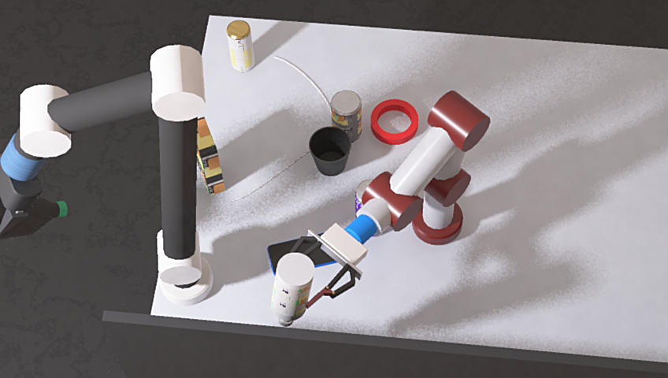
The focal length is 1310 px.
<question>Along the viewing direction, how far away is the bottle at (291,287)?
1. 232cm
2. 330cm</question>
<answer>1.</answer>
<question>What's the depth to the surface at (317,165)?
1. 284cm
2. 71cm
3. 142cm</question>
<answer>1.</answer>
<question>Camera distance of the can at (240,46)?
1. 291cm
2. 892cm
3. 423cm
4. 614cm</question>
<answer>1.</answer>
